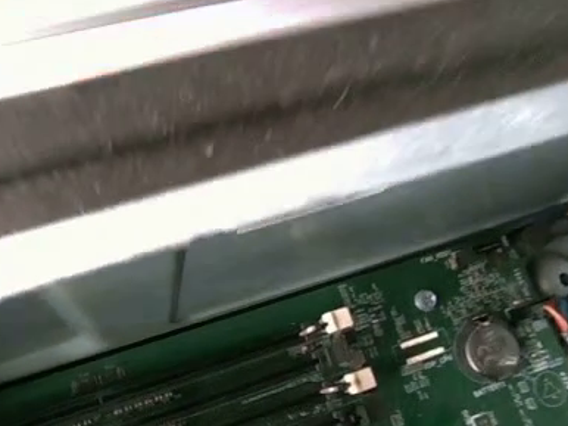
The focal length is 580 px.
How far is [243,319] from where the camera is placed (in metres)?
0.20

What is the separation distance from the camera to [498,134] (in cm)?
6.4

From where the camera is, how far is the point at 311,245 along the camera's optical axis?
14.4cm

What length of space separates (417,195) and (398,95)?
72 millimetres

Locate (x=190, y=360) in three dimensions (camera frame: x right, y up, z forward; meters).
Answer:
(-0.032, -0.050, 0.192)

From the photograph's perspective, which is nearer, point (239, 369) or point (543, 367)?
point (239, 369)

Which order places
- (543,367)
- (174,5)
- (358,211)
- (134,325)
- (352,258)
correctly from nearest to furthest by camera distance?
(358,211)
(134,325)
(352,258)
(543,367)
(174,5)

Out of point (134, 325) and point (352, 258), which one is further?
point (352, 258)

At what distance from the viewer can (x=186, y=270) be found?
0.12 meters

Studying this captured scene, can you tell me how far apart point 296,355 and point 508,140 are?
146 millimetres

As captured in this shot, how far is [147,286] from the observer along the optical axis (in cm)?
12.0

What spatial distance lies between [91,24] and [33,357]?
0.15 meters

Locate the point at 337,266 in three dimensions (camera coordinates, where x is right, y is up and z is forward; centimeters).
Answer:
(1.7, -1.7, 19.2)

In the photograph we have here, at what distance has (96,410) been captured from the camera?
0.591ft

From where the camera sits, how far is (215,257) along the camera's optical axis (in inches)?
4.65

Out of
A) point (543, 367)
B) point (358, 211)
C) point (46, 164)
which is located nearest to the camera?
point (46, 164)

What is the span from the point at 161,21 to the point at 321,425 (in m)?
0.18

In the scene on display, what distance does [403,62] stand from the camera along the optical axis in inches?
2.47

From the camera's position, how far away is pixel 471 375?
21.0 centimetres

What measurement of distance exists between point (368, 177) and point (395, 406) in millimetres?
162

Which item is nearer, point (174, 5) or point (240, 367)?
point (240, 367)

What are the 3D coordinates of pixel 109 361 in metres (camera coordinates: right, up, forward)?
(-0.058, -0.049, 0.187)

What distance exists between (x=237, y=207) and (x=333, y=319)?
5.47 inches
